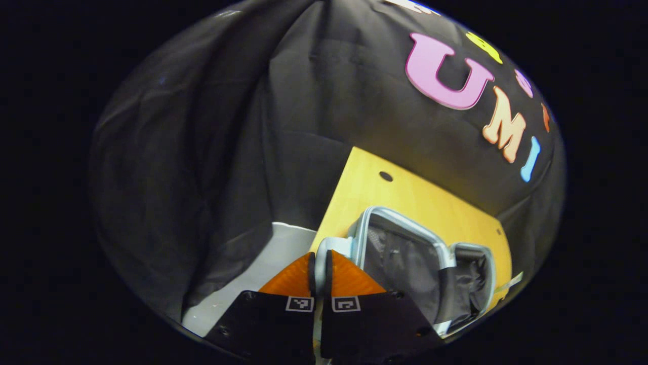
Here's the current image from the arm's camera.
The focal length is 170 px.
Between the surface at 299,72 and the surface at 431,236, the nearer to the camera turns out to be the surface at 431,236.
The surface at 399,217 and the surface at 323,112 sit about 0.365 m from each other.
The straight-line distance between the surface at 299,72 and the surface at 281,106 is 0.130 m.
